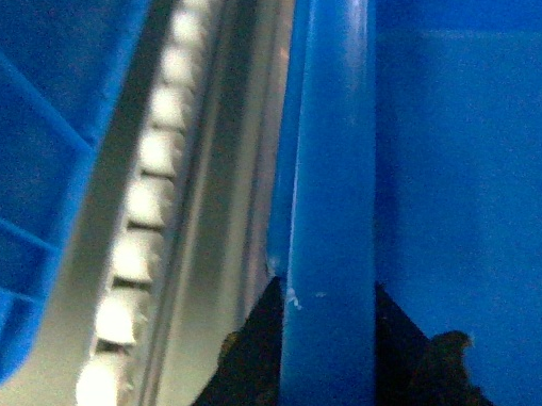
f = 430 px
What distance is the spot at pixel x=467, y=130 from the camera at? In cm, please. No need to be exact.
26
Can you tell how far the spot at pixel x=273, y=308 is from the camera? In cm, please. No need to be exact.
9
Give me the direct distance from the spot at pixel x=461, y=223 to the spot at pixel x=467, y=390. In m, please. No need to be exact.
0.20
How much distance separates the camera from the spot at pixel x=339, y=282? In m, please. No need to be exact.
0.07
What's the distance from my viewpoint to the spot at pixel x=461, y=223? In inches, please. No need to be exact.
9
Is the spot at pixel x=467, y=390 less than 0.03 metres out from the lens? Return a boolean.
False
